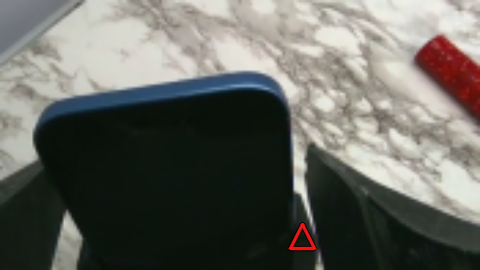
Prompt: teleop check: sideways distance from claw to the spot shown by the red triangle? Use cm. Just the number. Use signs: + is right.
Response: 3.9

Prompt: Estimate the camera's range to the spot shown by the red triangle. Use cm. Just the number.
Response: 14.5

